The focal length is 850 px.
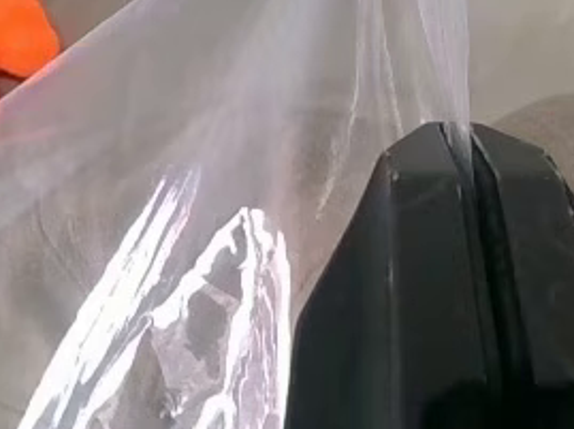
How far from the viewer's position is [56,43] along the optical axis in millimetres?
332

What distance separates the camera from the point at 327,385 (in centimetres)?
6.4

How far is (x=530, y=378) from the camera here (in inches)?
2.35

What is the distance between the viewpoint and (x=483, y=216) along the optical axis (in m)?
0.074

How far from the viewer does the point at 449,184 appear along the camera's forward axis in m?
0.076
